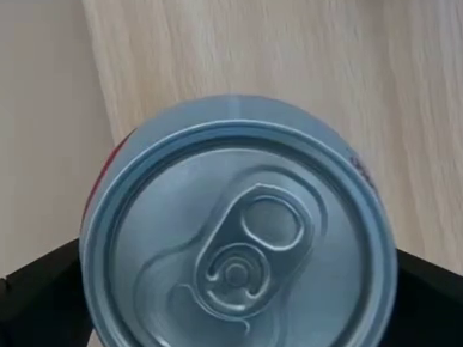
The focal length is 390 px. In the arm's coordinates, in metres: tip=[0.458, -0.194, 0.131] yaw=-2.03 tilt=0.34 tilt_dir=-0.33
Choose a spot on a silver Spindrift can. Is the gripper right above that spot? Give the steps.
Silver Spindrift can: at (238, 256)
Where the gripper would land: (228, 248)
Gap right in the image ≈ 0.000 m
Gap up in the image ≈ 0.007 m, after correcting for the viewing angle (in raw pixels, the point is below the landing spot)
Image right, in the arm's axes = (cos(yaw), sin(yaw)) = (cos(-2.03), sin(-2.03)) = (-0.443, -0.896)
Image up, in the arm's axes = (-sin(yaw), cos(yaw)) = (0.896, -0.443)
Move = gap right × image right + gap up × image up = 0.000 × (-0.443, -0.896) + 0.007 × (0.896, -0.443) = (0.006, -0.003) m
New position = tip + move = (0.458, -0.194) + (0.006, -0.003) = (0.464, -0.197) m
Distance to move = √(0.006² + (-0.003)²) = 0.007 m
Lined up (within 0.02 m)? 0.007 < 0.02, so yes
